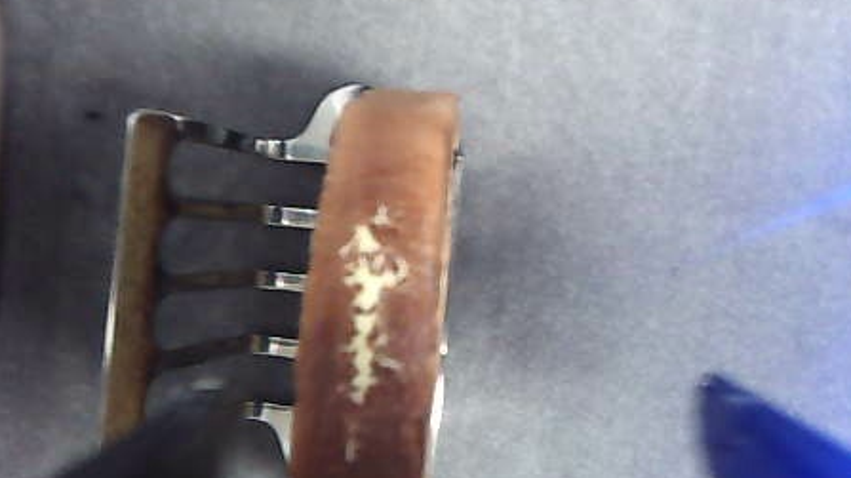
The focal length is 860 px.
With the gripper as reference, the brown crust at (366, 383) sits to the left.
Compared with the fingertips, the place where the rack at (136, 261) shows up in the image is higher.
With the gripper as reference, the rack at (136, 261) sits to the left.
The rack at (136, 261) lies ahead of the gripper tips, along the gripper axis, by 0.098m.
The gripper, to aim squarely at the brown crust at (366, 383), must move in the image up.
